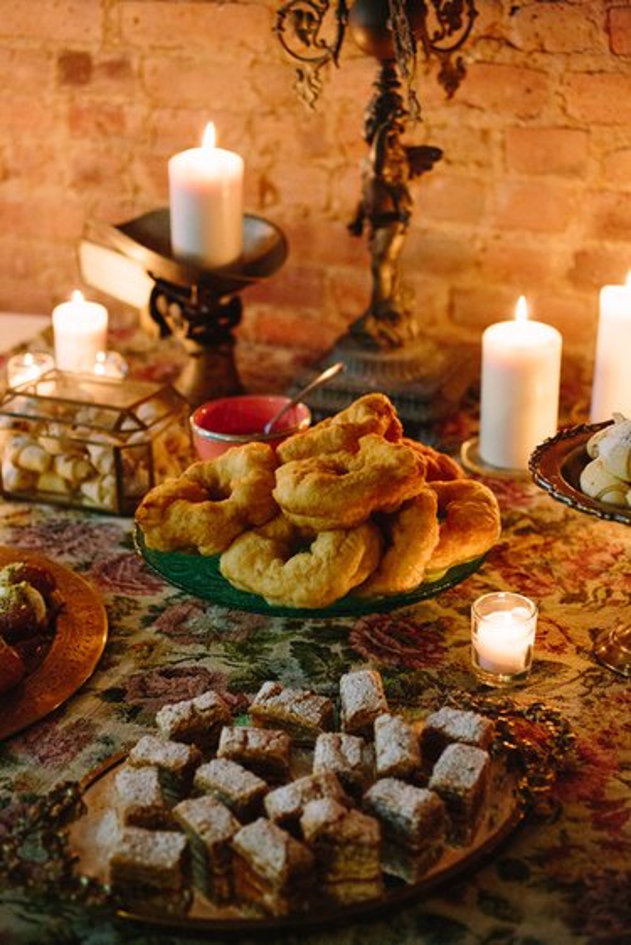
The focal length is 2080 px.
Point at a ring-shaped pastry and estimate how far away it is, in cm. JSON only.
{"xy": [300, 562], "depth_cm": 156.3}
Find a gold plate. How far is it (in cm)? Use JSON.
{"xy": [315, 917], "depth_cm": 132.3}
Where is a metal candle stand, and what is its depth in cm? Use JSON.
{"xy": [196, 295], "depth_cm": 199.8}
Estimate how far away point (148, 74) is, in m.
2.28
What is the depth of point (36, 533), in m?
1.83
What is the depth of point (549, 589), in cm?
173.3
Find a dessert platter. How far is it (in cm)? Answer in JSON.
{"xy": [303, 804], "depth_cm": 136.2}
